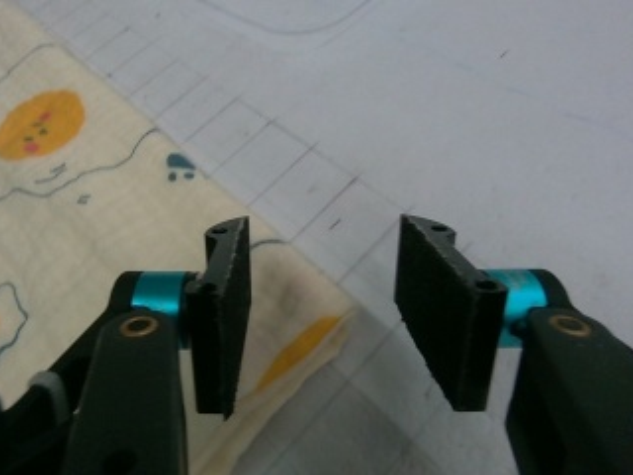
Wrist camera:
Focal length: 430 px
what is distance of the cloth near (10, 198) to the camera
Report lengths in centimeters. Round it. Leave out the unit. 15
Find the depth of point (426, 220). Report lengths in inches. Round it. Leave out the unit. 4
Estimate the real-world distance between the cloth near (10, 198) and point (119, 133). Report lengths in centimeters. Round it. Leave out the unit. 5
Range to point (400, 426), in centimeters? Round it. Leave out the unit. 10
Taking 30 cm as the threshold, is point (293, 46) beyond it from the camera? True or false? false
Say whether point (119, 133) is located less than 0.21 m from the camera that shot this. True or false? true
